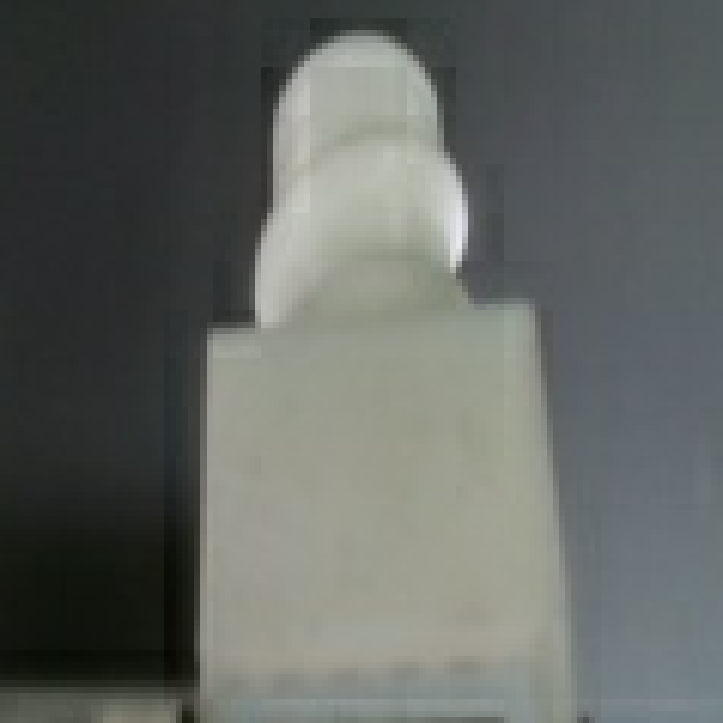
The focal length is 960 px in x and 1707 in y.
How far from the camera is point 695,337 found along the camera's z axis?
0.626 feet

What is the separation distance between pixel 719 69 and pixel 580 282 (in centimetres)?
3.4

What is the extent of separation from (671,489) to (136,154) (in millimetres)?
111

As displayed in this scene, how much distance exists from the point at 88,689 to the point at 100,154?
0.197 ft

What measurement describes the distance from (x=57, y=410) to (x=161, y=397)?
2.0 cm

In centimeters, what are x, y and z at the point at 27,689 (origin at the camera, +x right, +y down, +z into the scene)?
(-6.6, 3.7, 19.0)

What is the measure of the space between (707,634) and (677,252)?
45 millimetres

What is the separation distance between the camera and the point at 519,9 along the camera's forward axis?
0.592ft

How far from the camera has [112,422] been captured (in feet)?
0.605

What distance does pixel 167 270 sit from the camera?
181 millimetres

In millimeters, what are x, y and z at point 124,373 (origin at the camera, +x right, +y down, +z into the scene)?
(-46, 1, 183)

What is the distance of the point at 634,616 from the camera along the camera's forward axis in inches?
7.75

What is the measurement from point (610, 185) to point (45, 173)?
0.107 metres

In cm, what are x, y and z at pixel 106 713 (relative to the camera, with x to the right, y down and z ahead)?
(-5.1, 4.0, 19.1)

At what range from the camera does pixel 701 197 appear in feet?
0.614

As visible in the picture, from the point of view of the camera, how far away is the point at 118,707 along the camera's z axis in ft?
0.629

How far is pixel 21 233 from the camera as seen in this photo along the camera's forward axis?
0.179 metres

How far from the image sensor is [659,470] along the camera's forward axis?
19.4cm
